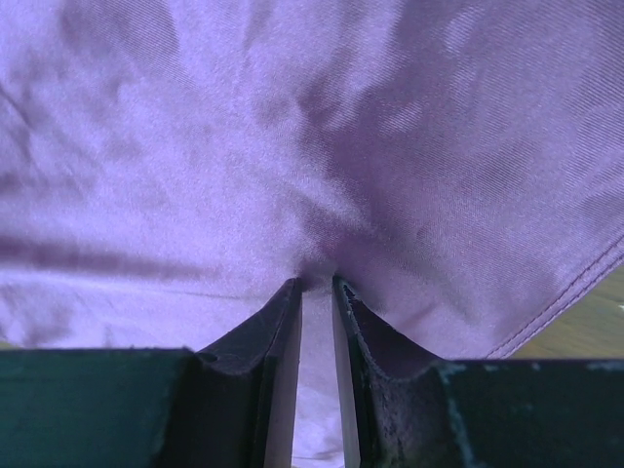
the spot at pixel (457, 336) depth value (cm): 15.1
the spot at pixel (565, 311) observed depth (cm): 13.0
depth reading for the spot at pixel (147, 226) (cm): 16.0
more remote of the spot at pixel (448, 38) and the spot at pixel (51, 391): spot at pixel (448, 38)
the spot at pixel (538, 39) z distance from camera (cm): 8.8
